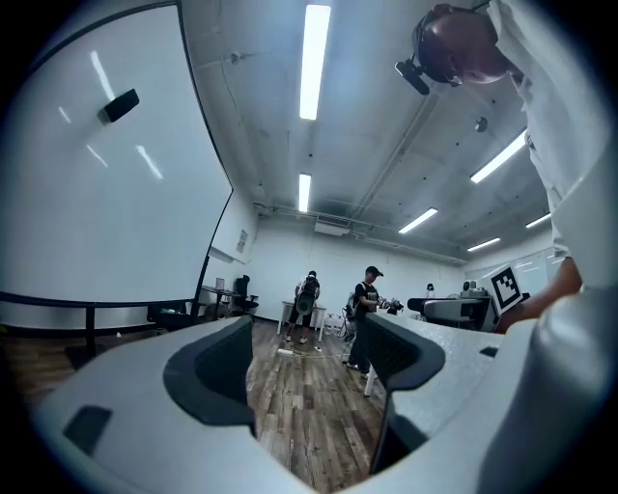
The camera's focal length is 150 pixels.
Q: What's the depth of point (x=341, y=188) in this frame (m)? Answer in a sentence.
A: The camera is separated from point (x=341, y=188) by 3.53 m.
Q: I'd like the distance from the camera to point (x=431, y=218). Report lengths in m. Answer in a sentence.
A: From where the picture was taken, point (x=431, y=218) is about 3.98 m away.
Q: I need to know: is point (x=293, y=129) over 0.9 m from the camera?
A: yes
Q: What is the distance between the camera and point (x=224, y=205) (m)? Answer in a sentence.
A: Point (x=224, y=205) has a depth from the camera of 1.07 m.
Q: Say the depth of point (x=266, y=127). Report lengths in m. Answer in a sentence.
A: The depth at point (x=266, y=127) is 2.11 m.
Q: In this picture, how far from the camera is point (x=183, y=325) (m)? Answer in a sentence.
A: The z-distance from the camera to point (x=183, y=325) is 1.17 m.
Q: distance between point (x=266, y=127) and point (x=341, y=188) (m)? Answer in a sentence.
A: The vector from point (x=266, y=127) to point (x=341, y=188) has a length of 2.19 m.
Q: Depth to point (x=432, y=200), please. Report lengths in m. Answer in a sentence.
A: From the lens, point (x=432, y=200) is about 3.30 m away.
